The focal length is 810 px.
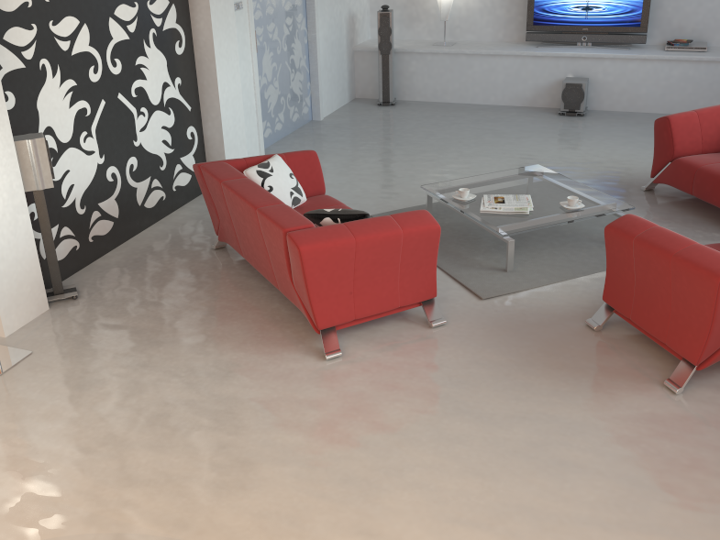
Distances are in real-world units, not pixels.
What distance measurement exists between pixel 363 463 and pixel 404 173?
4.25 meters

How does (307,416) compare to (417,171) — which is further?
(417,171)

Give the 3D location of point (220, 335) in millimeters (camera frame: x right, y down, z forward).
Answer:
(-843, 393, 4892)

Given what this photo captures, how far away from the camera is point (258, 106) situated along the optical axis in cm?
800

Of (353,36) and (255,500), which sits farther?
(353,36)

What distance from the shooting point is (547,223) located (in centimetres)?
559

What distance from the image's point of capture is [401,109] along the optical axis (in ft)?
32.3

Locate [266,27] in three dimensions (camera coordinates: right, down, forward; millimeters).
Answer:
(-946, -2455, 8181)

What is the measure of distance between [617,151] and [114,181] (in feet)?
15.7

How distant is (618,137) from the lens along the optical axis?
846cm

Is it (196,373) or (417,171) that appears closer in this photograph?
(196,373)

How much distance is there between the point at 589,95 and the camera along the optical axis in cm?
945

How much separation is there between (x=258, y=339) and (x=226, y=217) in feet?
3.44

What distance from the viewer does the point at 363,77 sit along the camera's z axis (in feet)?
33.9

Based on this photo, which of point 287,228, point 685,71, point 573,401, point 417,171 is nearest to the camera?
point 573,401

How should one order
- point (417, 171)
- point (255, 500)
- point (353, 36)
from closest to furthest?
point (255, 500) < point (417, 171) < point (353, 36)

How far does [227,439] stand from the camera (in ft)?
12.9

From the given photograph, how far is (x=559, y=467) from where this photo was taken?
3.70 meters

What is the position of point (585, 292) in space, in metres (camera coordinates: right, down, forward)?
(1.45, 0.14, 5.28)

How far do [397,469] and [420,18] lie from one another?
786cm

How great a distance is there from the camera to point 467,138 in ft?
28.2

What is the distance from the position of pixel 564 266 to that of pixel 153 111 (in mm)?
3376

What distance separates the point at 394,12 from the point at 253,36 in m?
3.28
